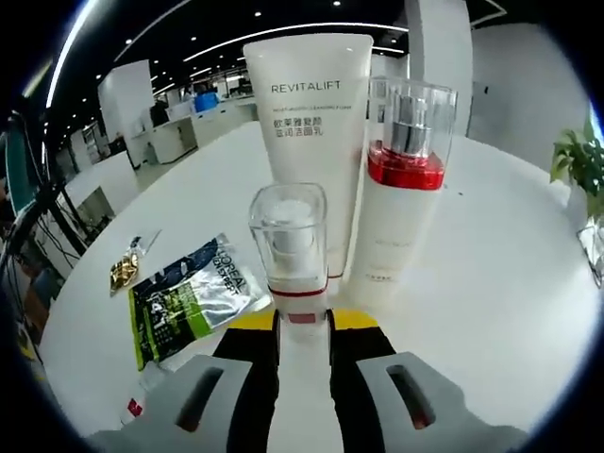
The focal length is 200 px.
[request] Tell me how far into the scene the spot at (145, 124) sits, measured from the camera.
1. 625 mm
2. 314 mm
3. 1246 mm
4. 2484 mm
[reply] 4.
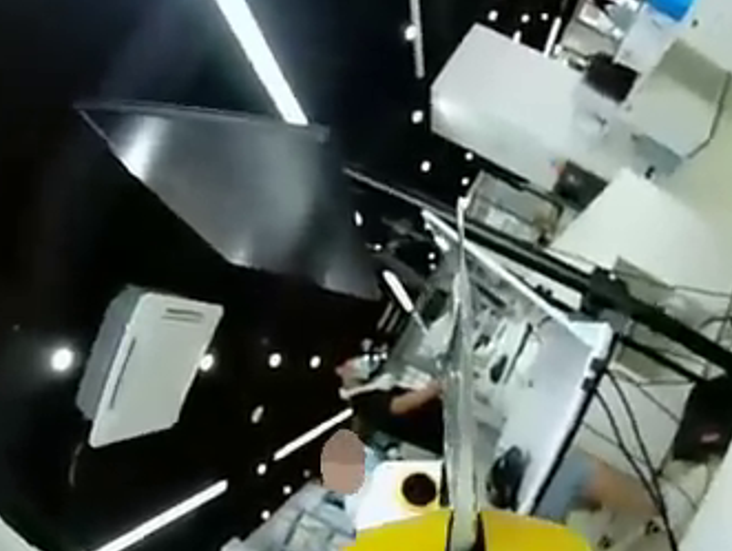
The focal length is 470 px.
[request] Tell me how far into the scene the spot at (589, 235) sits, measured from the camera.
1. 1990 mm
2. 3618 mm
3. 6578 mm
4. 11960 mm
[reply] 1.
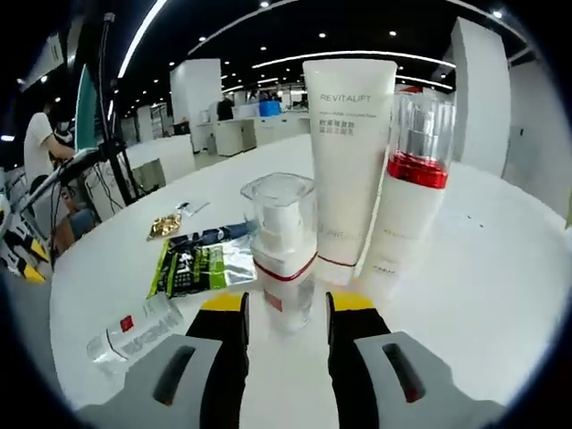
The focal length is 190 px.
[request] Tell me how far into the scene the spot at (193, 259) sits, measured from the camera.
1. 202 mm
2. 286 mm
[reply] 1.
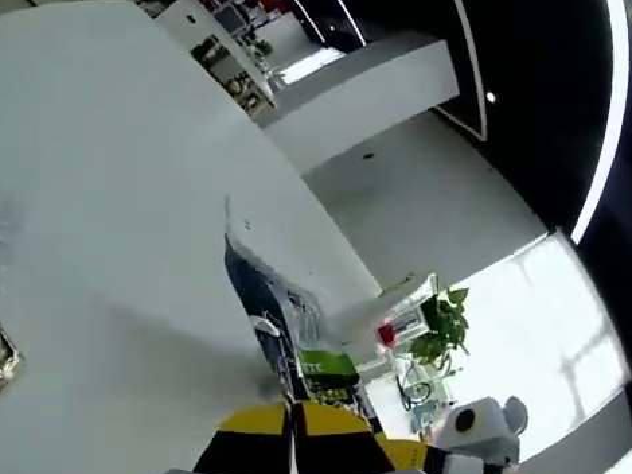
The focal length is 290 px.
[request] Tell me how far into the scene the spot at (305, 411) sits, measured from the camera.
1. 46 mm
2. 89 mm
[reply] 2.
